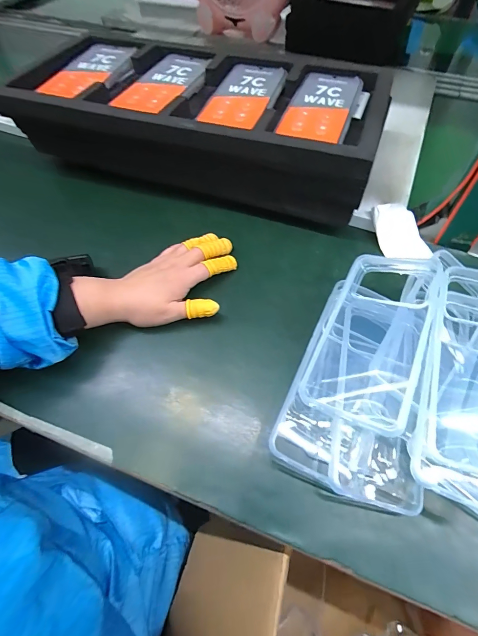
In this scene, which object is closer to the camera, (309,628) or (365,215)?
(365,215)

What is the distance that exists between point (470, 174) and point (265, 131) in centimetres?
21.8

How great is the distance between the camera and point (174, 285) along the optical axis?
34.5 centimetres

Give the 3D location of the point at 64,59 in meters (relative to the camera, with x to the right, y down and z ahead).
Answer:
(-0.254, -0.383, 0.469)

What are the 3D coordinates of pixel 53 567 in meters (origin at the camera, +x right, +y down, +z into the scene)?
(-0.122, 0.164, 0.240)

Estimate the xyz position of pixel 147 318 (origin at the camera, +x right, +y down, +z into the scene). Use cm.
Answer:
(-9.3, -0.3, 34.4)

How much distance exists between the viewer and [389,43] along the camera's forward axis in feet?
2.080

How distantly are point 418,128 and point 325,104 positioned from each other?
21.0cm

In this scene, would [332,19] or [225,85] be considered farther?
[332,19]

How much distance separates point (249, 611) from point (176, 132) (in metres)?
0.474

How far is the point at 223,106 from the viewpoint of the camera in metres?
0.388

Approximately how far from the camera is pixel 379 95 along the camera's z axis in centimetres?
37.8

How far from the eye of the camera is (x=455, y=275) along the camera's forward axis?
11.11 inches

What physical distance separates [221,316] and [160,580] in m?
0.318

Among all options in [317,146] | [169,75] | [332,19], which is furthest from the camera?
[332,19]

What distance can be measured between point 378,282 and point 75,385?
1.121 feet

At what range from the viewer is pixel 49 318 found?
30.7 cm

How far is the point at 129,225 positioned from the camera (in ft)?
1.549

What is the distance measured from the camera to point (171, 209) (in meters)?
0.459

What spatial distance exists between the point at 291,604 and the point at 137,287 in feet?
1.767

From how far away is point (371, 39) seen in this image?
0.625 metres

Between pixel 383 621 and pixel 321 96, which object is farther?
pixel 383 621

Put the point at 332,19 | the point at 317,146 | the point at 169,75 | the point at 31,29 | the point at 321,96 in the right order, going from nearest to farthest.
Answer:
the point at 317,146 → the point at 321,96 → the point at 169,75 → the point at 332,19 → the point at 31,29
